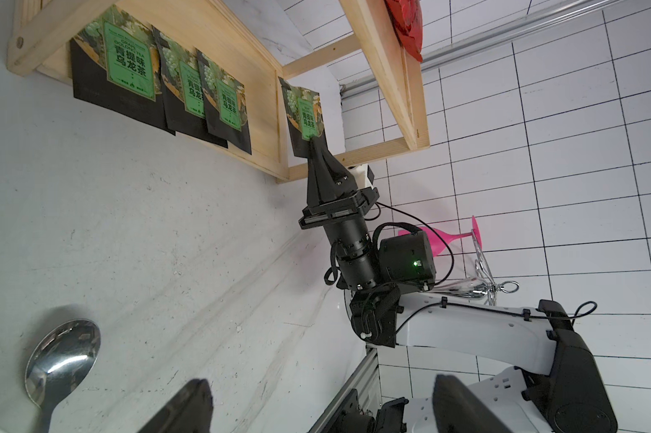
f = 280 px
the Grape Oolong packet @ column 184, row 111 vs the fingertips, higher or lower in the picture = Higher.
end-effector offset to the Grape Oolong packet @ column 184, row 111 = Left 12.8 centimeters, up 6.0 centimeters, forward 23.5 centimeters.
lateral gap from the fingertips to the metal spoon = Left 15.9 centimeters.
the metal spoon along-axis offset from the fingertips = 6.4 centimeters.
